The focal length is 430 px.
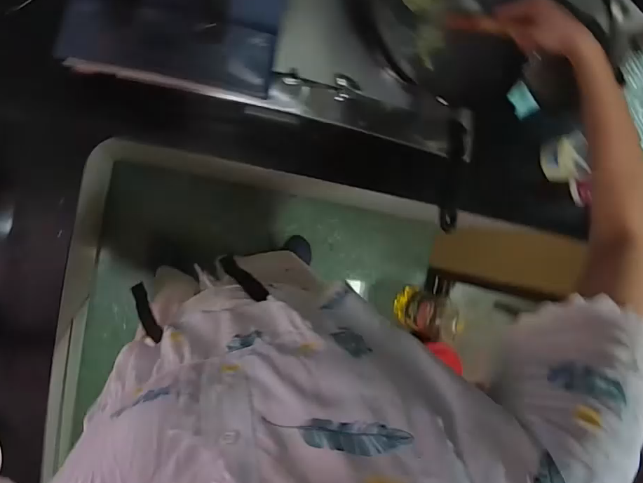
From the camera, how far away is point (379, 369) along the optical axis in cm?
29.5

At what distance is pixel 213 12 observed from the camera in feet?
1.175

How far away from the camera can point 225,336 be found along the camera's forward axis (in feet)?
1.340

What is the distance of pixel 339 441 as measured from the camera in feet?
0.799

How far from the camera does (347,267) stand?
5.736ft

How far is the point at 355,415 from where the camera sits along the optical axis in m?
0.259

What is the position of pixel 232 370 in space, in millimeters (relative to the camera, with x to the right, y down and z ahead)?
(-67, 106, 336)

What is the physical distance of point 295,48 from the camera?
2.353ft

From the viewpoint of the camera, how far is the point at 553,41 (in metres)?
0.421

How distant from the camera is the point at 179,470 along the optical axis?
0.794 ft

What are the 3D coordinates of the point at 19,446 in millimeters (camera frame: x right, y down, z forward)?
(-495, 396, 569)

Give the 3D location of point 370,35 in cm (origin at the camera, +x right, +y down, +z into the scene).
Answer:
(11.1, -37.3, 74.4)
